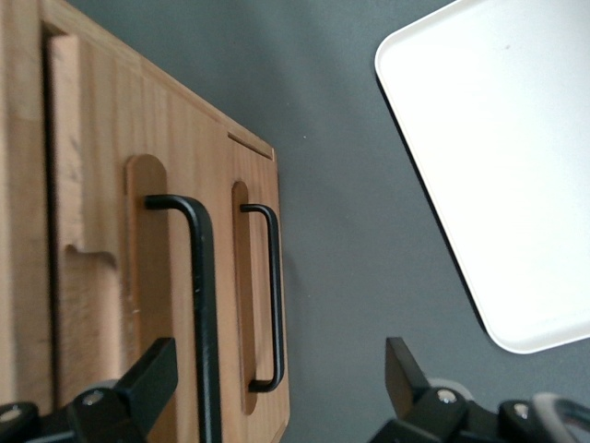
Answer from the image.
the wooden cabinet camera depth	144mm
